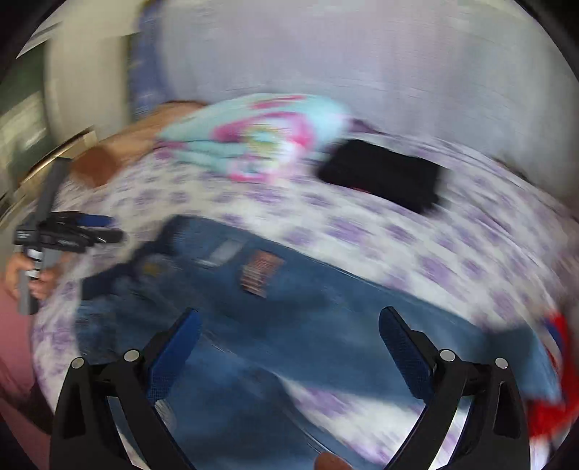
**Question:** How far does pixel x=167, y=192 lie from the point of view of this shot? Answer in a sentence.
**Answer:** From the viewpoint of this photo, pixel x=167, y=192 is 37.5 cm away.

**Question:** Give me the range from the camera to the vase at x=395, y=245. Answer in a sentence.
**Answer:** I can't tell, because I don't see any vase.

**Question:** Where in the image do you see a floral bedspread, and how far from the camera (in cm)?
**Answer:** x=452, y=260, 28.2 cm

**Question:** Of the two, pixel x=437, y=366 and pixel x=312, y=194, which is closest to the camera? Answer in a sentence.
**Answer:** Pixel x=437, y=366 and pixel x=312, y=194 differ in depth, and the closer of them is pixel x=437, y=366.

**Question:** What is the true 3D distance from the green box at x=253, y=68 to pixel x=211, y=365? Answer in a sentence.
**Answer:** I can't answer that: there isn't a green box in the photo.

